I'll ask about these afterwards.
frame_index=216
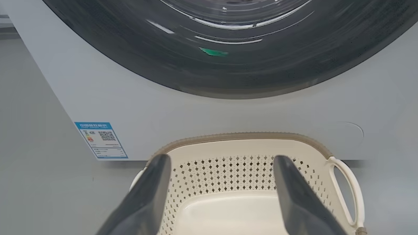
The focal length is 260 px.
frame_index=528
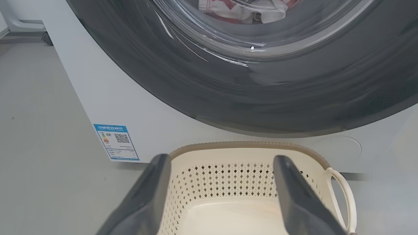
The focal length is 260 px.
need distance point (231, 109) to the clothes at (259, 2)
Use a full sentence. The distance of point (231, 109) from the clothes at (259, 2) is about 146 millimeters.
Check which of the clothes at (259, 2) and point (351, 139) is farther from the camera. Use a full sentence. For the clothes at (259, 2) versus point (351, 139), the deeper object is point (351, 139).
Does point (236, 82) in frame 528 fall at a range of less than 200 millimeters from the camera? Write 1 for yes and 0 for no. 0
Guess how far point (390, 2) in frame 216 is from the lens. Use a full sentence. The depth of point (390, 2) in frame 216 is 246 millimeters.
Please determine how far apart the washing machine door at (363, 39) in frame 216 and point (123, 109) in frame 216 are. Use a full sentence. The distance separating the washing machine door at (363, 39) in frame 216 and point (123, 109) in frame 216 is roughly 343 millimeters.
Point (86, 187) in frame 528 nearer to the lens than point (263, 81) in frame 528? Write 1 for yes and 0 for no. 0
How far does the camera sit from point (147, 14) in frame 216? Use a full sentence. Along the camera's viewing axis, point (147, 14) in frame 216 is 301 millimeters out.
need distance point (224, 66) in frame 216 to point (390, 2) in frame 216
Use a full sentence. Point (390, 2) in frame 216 lies at a distance from point (224, 66) in frame 216 of about 181 millimeters.
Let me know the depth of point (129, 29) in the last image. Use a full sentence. In camera coordinates, point (129, 29) in the last image has a depth of 336 millimeters.
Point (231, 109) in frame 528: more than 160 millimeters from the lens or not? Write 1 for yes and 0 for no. 1
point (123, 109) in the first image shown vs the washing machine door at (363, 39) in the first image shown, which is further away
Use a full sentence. Comparing point (123, 109) in the first image shown with the washing machine door at (363, 39) in the first image shown, the object at greater depth is point (123, 109) in the first image shown.
